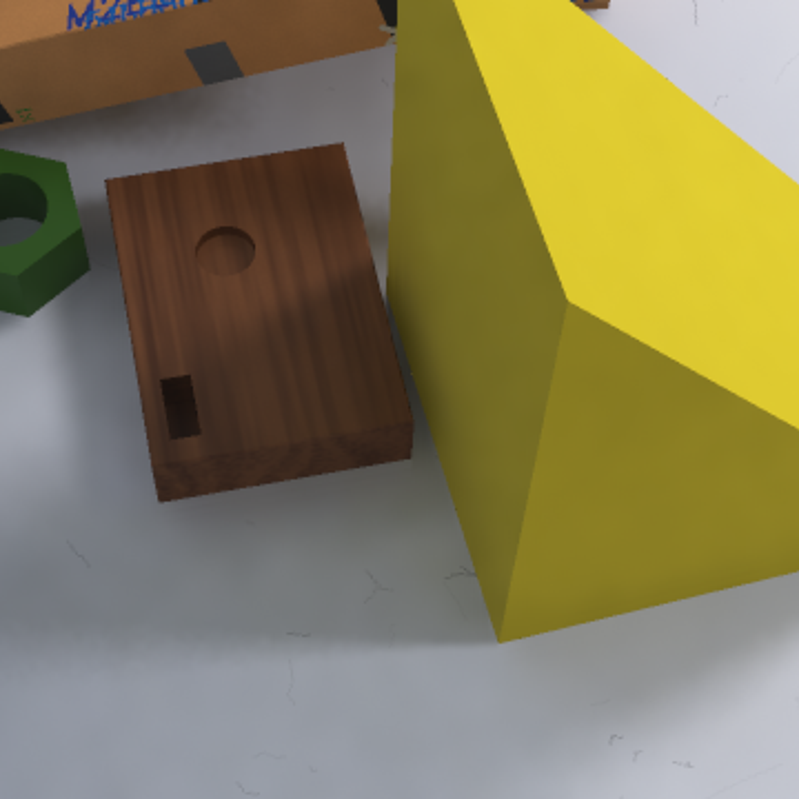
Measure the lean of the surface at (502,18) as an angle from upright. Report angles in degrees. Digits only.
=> 40
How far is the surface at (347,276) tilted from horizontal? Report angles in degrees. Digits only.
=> 0
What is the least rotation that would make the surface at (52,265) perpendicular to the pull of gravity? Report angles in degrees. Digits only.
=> 89
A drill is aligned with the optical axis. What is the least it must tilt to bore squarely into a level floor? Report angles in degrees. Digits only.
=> 30
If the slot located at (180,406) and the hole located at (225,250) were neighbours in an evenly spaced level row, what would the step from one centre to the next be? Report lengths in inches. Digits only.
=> 2
